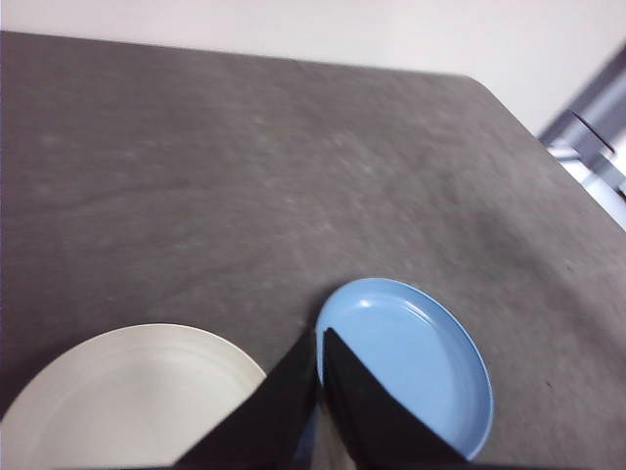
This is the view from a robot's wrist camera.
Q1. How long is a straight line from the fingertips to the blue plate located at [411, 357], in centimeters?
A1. Approximately 38.0 cm.

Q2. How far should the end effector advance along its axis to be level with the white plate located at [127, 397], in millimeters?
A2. Approximately 179 mm.

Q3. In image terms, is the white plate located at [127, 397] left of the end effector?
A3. Yes.

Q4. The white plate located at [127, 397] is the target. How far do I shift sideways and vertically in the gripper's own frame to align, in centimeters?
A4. Left 15.2 cm, then down 17.1 cm.

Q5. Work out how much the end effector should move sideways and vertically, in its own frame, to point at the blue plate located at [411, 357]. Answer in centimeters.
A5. Right 9.6 cm, then down 21.9 cm.

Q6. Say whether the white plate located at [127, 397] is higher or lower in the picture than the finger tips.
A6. Lower.

